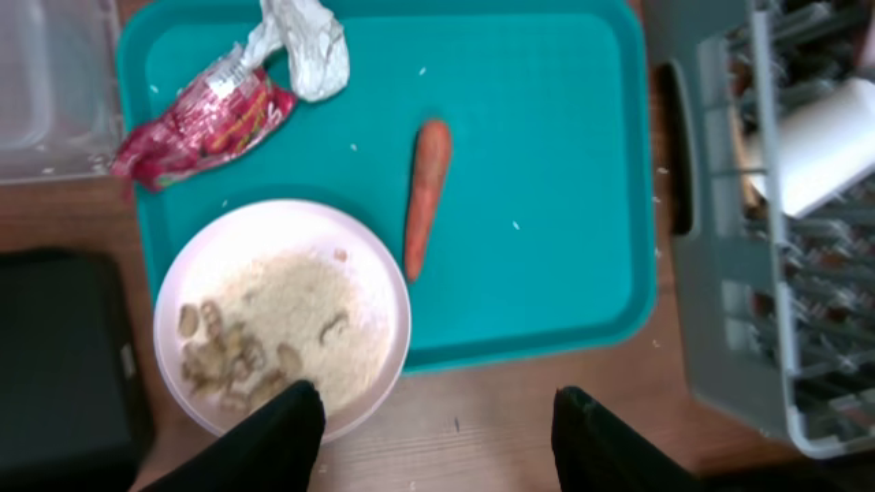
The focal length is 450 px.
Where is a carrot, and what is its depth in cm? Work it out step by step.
Pixel: (432, 141)
Edge pixels: (415, 278), (437, 120)
Apparent span = sqrt((437 - 415)^2 + (278 - 120)^2) = 160 px
Actual span ≈ 12.7 cm
Distance = focal length * actual span / apparent span = 450 * 12.7 / 160 = 35.7 cm
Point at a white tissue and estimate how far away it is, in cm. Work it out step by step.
Pixel: (298, 26)
Edge pixels: (255, 30), (349, 64)
Apparent span = sqrt((349 - 255)^2 + (64 - 30)^2) = 100 px
Actual span ≈ 7.0 cm
Distance = focal length * actual span / apparent span = 450 * 7.0 / 100 = 31.5 cm
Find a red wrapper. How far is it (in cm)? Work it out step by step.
Pixel: (233, 107)
Edge pixels: (140, 182), (267, 76)
Apparent span = sqrt((267 - 140)^2 + (182 - 76)^2) = 165 px
Actual span ≈ 11.8 cm
Distance = focal length * actual span / apparent span = 450 * 11.8 / 165 = 32.2 cm
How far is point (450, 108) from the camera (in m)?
0.37
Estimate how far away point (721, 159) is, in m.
0.35
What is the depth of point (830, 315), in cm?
42.0
